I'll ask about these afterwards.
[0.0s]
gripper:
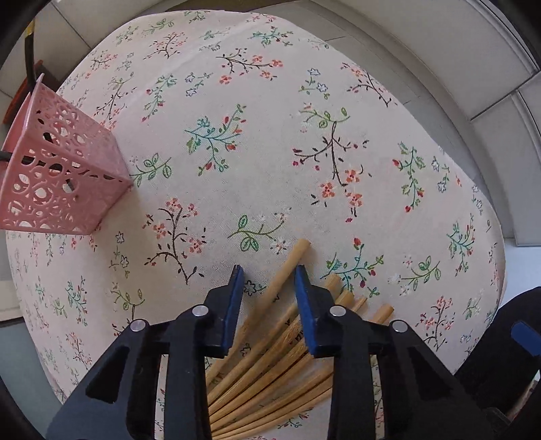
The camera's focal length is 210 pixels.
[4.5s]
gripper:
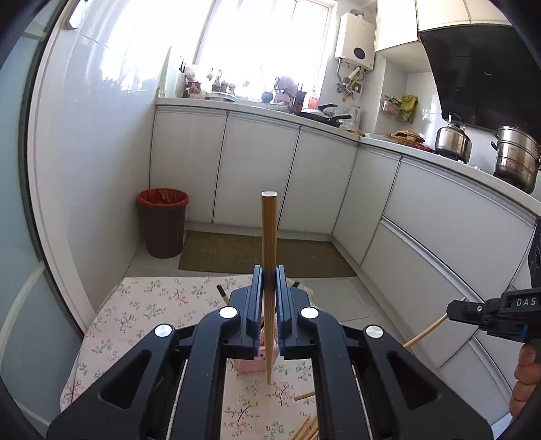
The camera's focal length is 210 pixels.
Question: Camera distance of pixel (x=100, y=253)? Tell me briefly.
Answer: 55.3 centimetres from the camera.

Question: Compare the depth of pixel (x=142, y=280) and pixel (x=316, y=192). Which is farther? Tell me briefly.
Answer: The more distant is pixel (x=316, y=192).

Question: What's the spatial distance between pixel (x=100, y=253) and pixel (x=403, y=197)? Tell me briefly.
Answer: Estimated: 127.1 centimetres.

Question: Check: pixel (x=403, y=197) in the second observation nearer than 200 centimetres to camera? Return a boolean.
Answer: True

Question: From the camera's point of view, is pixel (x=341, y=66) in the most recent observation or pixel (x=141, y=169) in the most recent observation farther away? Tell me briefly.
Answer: Pixel (x=341, y=66) in the most recent observation, it's more distant.

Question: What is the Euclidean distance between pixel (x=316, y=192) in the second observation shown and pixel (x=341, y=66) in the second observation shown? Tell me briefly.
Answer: Looks like 119.4 centimetres.

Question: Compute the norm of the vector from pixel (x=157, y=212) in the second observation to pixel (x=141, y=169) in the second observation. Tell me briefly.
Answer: That's roughly 26.8 centimetres.

